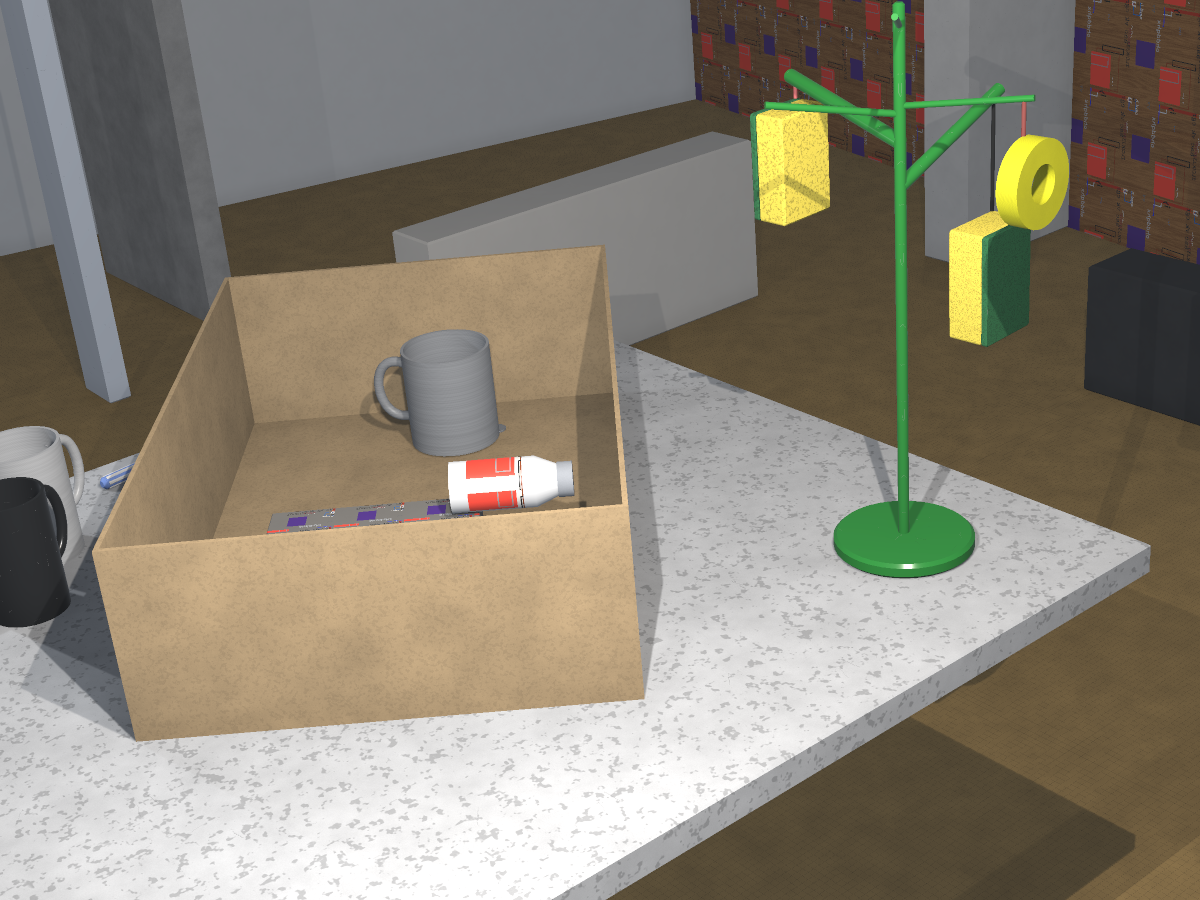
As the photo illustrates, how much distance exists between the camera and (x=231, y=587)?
1.333 metres

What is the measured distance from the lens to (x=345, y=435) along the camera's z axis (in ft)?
6.160

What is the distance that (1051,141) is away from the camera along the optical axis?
4.460ft

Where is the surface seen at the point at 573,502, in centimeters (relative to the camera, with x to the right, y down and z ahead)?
(-2.5, 5.0, 169.3)

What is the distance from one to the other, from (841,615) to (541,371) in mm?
556

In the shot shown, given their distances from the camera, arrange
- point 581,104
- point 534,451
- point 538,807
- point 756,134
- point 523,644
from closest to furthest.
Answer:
point 538,807 → point 523,644 → point 756,134 → point 534,451 → point 581,104

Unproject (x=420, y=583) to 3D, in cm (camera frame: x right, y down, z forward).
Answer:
(-13.5, 10.1, 133.5)

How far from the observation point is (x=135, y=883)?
48.43 inches

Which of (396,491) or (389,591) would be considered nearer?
(389,591)

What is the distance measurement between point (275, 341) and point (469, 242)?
153.9cm

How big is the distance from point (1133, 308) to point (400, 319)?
1774mm

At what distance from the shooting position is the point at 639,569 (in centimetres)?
157.1

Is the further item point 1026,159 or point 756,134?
point 756,134

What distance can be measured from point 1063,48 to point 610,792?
3.115 m

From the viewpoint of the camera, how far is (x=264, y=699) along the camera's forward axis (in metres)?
1.376

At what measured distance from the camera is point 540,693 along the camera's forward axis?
1.380 meters

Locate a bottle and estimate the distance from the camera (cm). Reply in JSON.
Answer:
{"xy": [507, 483], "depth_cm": 147.1}

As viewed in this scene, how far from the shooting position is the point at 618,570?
4.380ft

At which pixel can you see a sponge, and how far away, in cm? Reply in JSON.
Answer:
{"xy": [789, 163], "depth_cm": 150.7}
